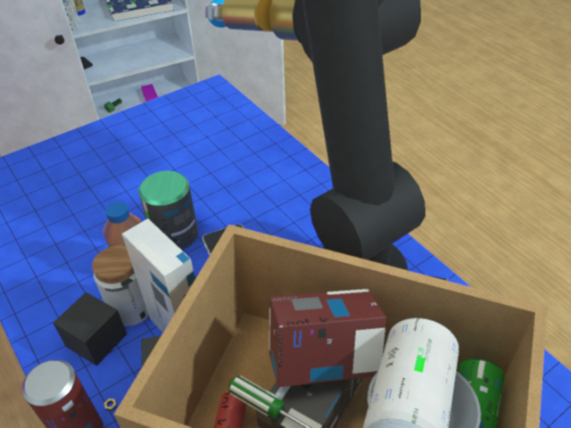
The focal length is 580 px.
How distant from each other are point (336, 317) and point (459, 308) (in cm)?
14.7

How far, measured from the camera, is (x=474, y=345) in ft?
2.293

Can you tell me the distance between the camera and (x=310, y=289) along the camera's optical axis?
73.9 cm

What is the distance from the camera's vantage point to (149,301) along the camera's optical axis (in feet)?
2.568

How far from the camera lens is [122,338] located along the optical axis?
813mm

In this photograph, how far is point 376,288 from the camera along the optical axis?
69.0cm

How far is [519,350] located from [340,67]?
0.379 m

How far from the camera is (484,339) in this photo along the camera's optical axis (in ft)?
2.243

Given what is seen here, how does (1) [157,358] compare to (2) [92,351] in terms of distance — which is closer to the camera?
(1) [157,358]

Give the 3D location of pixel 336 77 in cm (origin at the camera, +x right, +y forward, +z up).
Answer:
(5.5, 63.0, 14.8)

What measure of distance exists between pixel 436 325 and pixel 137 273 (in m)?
0.375

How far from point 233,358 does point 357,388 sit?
0.553ft

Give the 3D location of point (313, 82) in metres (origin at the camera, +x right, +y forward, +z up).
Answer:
(0.113, 2.344, 0.529)

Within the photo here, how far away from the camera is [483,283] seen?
1617 millimetres

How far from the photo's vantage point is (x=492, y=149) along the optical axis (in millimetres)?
2027

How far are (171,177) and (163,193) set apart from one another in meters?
0.033

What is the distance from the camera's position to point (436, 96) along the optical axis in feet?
7.407

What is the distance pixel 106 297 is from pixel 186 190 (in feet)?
0.623

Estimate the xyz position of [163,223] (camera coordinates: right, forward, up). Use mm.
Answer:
(-179, 871, -14)
